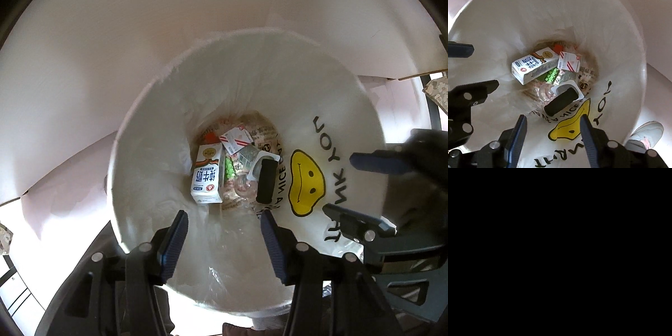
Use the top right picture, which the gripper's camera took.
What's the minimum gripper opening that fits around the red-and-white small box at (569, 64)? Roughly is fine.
5 cm
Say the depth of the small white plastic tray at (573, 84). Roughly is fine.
32 cm
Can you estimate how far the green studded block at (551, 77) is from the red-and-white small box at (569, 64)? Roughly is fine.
6 cm
